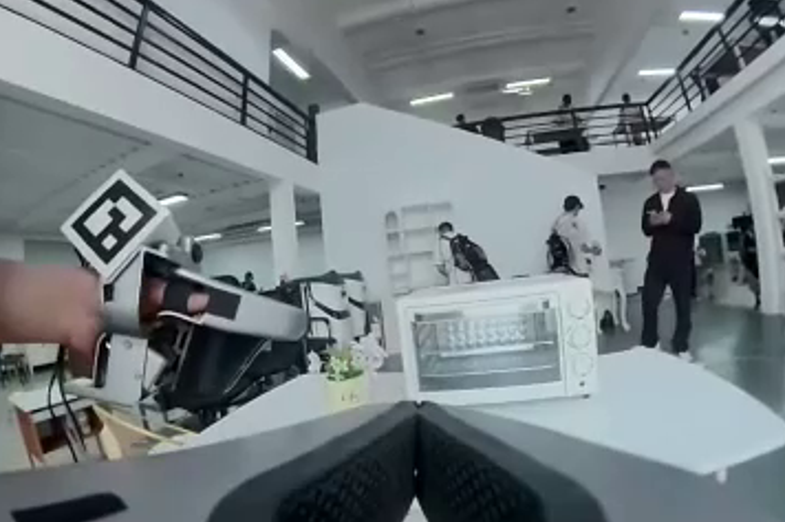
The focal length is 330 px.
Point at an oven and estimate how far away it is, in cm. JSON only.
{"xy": [499, 338], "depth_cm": 83.7}
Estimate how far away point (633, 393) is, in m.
0.610
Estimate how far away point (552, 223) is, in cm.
412.3
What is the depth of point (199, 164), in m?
3.516
